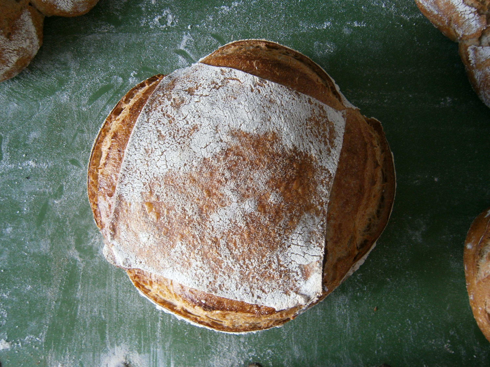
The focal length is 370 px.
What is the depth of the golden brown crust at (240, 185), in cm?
34.5
